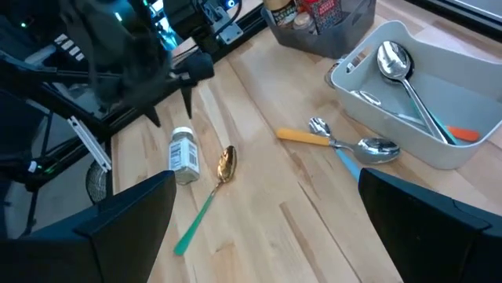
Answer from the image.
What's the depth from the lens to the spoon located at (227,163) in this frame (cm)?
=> 44.5cm
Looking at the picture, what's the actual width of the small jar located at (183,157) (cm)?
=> 5.4cm
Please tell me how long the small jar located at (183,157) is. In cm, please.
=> 11.5cm
